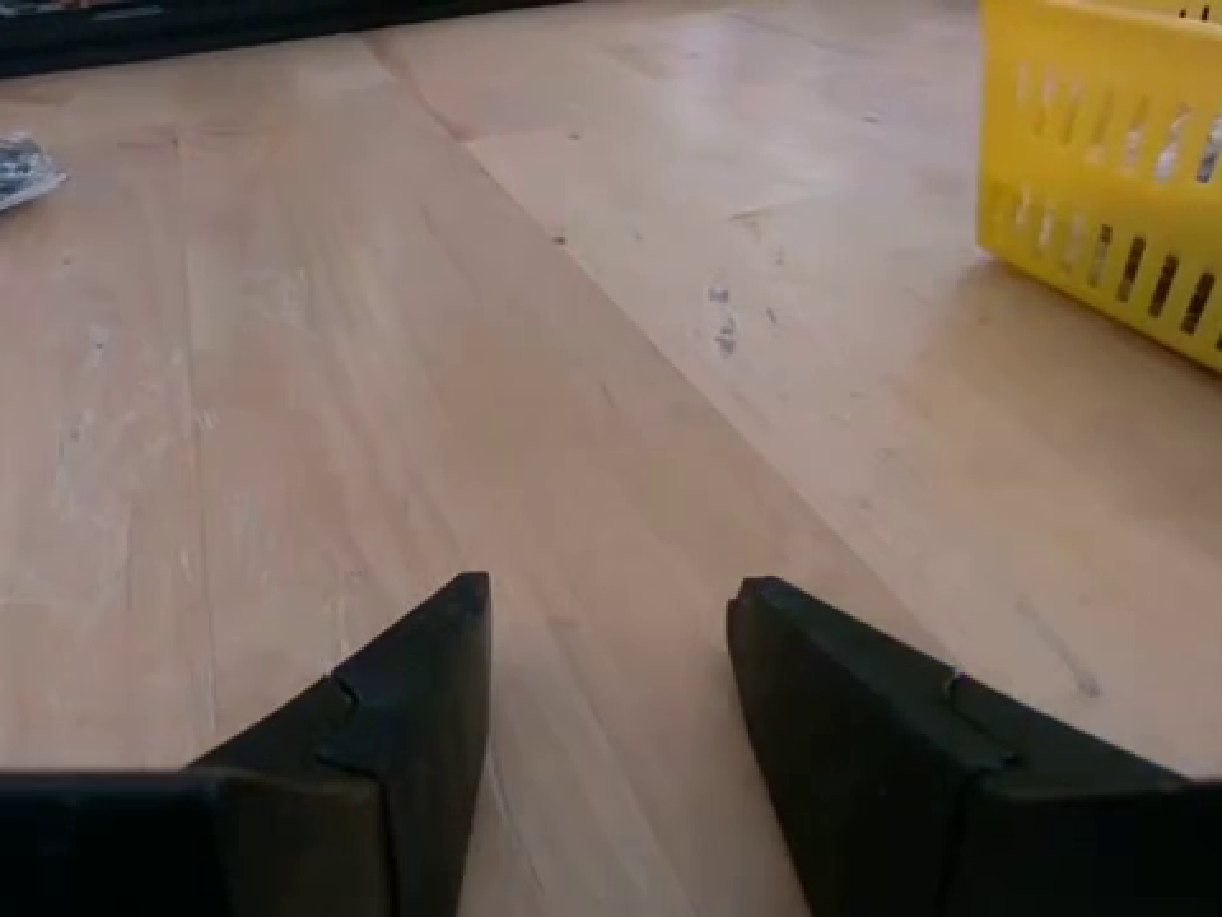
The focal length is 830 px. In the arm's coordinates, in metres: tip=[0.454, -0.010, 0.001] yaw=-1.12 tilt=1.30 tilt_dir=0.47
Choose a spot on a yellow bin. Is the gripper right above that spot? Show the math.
Yellow bin: at (1162, 100)
Spot straight below the gripper: (609, 640)
Offset right in the picture: about 0.102 m
Offset up in the picture: about 0.073 m
Picture right, in the arm's axes = (cos(yaw), sin(yaw)) = (cos(-1.12), sin(-1.12)) = (0.436, -0.900)
Picture up, in the arm's axes = (-sin(yaw), cos(yaw)) = (0.900, 0.436)
Move = offset right * picture right + offset up * picture up = 0.102 * (0.436, -0.900) + 0.073 * (0.900, 0.436) = (0.110, -0.060) m
Goal = tip + move = (0.454, -0.010) + (0.110, -0.060) = (0.564, -0.070) m
Length of the move = sqrt(0.110^2 + (-0.060)^2) = 0.125 m
Lined up (within 0.02 m)? 0.125 >= 0.02, so no
